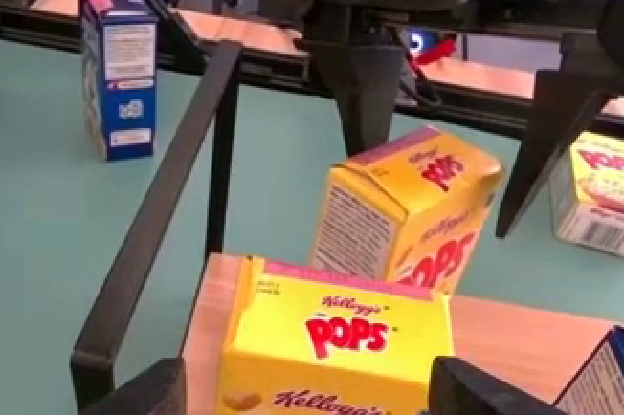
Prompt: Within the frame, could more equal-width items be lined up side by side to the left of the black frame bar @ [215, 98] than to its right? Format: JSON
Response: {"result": "no"}

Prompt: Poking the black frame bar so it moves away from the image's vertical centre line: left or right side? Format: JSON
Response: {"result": "right"}

